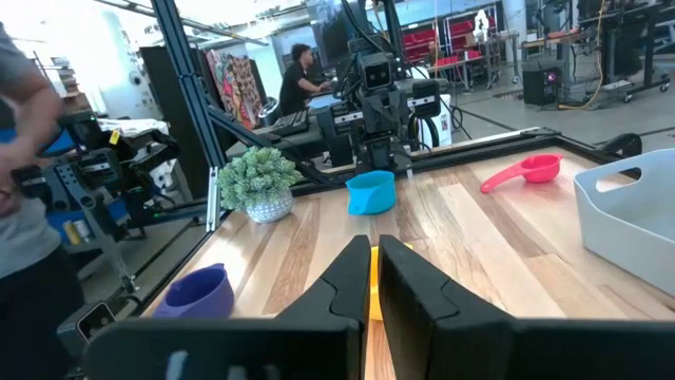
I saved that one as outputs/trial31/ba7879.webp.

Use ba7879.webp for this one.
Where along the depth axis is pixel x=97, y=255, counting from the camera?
353.9 cm.
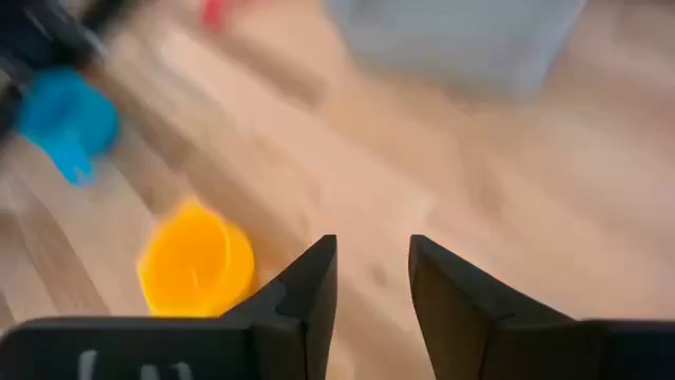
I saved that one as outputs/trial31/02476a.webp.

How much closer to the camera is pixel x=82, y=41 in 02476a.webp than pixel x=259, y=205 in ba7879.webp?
17.1 cm.
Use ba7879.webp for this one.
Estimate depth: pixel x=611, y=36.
393.0 cm.
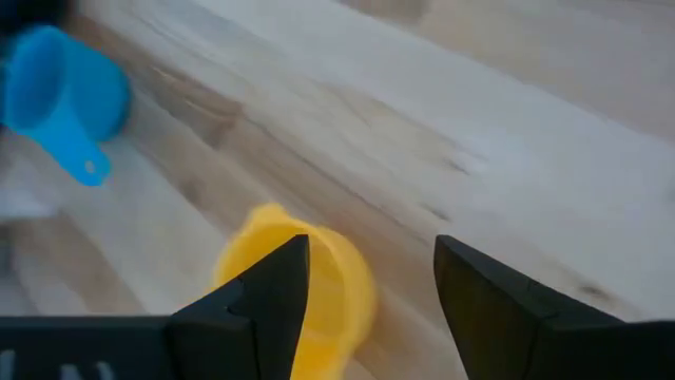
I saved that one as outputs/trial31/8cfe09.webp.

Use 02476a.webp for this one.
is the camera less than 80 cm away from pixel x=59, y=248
Yes.
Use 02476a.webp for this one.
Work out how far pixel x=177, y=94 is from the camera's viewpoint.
38.6 cm.
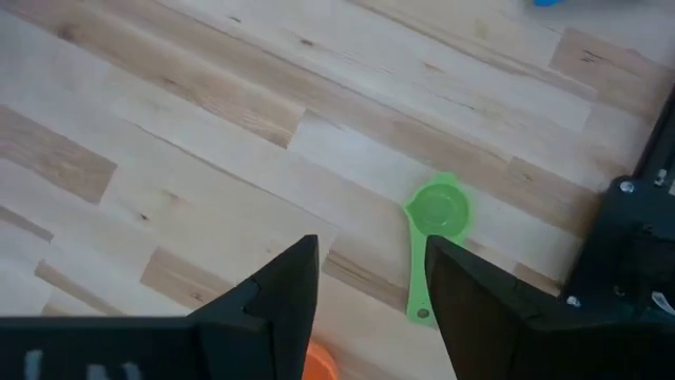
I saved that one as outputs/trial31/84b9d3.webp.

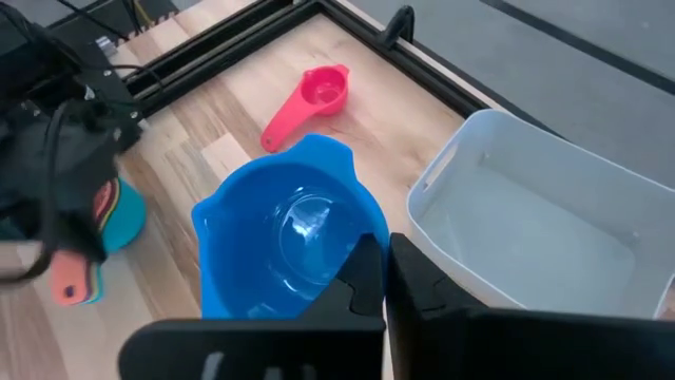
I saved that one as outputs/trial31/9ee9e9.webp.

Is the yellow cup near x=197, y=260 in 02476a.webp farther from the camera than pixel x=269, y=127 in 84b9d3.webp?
No.
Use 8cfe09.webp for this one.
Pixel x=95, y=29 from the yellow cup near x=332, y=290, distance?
32.8 cm.
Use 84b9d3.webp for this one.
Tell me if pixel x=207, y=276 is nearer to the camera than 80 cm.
Yes.
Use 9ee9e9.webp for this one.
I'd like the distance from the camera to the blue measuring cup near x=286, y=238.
13.0 cm.
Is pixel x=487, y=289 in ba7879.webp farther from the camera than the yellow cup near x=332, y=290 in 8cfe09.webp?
Yes.
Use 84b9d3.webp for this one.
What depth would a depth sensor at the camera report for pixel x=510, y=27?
32.3 cm.
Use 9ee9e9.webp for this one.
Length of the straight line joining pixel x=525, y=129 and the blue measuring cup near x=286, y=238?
26.6 cm.
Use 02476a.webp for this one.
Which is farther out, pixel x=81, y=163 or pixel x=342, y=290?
Pixel x=81, y=163.
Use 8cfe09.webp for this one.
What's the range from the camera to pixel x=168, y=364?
3.4 cm.
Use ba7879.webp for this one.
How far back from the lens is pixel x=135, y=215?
85.4 cm.
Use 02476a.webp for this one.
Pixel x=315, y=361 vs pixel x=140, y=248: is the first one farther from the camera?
No.
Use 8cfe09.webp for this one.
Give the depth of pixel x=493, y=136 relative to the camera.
17.4 cm.
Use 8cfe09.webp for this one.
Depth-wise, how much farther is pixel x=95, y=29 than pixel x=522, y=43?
14.1 cm.
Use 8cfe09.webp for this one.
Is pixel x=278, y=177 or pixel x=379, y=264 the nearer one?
Pixel x=379, y=264.
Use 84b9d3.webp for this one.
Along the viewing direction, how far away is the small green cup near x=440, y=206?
30.2 cm.
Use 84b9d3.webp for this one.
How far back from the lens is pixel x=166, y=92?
33.8 cm.
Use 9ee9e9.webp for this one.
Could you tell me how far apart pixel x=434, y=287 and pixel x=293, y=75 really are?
45.5 cm.
